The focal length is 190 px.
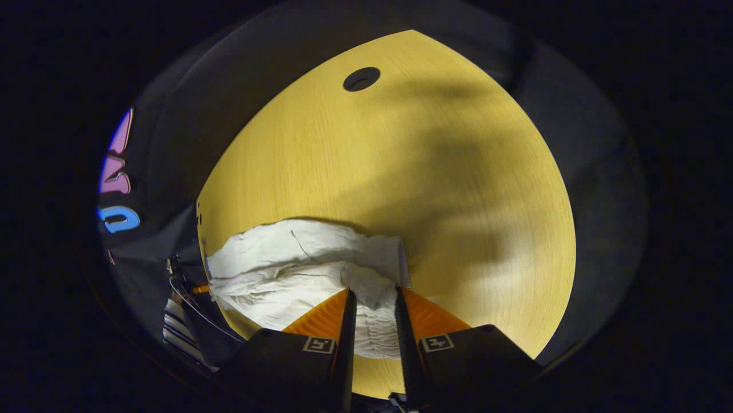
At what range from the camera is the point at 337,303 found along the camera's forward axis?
113mm

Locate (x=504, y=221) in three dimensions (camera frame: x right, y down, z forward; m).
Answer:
(0.135, 0.011, 0.145)

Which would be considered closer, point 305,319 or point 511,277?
point 305,319

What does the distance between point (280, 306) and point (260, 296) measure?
0.048 meters

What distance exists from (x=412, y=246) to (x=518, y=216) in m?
0.120

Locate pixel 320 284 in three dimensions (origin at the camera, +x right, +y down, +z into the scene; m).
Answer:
(-0.054, 0.094, 0.188)

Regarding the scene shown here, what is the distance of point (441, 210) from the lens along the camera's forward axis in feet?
0.573

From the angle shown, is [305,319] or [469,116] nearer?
[305,319]

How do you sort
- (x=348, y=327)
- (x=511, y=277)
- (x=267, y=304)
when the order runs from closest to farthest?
(x=348, y=327) < (x=511, y=277) < (x=267, y=304)

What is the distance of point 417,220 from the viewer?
0.184m

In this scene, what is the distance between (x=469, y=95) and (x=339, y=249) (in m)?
0.272

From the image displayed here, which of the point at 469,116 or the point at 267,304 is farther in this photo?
the point at 267,304

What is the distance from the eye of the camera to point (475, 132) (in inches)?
6.25

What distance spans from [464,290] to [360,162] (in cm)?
20.5

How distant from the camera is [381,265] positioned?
183 millimetres

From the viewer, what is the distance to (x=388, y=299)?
0.447 feet

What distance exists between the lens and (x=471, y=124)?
161 mm

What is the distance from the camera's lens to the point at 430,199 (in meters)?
0.180

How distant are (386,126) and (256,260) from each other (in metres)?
0.321

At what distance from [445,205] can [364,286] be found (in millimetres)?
117

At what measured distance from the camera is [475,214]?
159mm

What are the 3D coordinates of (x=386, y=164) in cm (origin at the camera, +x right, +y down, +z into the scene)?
(2.2, -6.0, 20.1)

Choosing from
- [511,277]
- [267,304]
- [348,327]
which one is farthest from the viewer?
[267,304]
